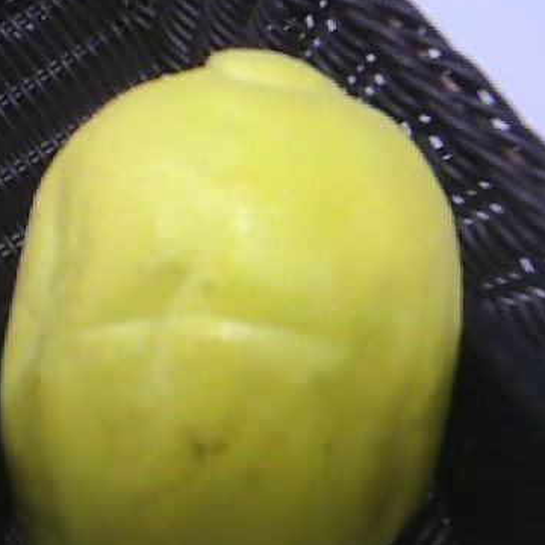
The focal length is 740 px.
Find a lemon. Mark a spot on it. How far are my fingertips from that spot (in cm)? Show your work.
Where the fingertips would meet: at (230, 353), depth ≈ 12.1 cm
Lemon: at (229, 362), depth ≈ 7.4 cm
Forward = object depth − fingertip depth = 7.4 − 12.1 = -4.7 cm
Right of the fingertips ≈ 0.0 cm
Down from the fingertips ≈ -0.9 cm
Straight-line distance = √(forward² + right² + down²) = √((-4.7)² + 0.0² + (-0.9)²) = 4.8 cm
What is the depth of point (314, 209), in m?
0.079
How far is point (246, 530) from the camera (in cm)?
7.8
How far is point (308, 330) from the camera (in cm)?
7.7
